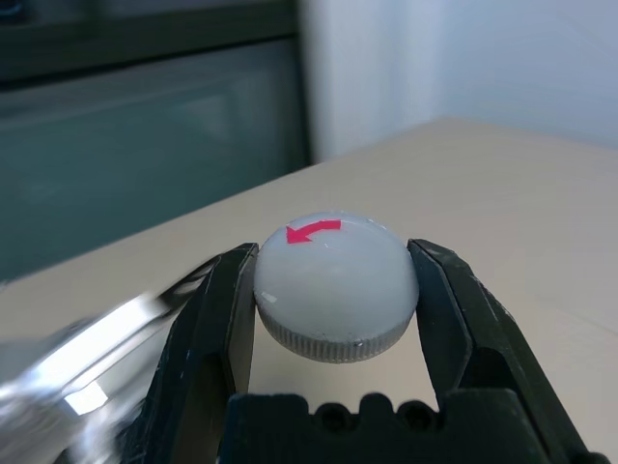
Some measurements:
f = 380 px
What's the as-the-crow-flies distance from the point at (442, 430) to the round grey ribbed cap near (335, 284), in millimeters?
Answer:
approximately 55 mm
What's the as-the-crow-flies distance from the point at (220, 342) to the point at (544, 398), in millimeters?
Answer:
approximately 63 mm
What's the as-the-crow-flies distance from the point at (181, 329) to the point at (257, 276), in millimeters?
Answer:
approximately 33 mm
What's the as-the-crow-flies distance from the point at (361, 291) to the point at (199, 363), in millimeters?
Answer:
approximately 51 mm
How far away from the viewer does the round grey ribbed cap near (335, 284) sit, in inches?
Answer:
approximately 4.3 in
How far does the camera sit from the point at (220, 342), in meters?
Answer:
approximately 0.079 m
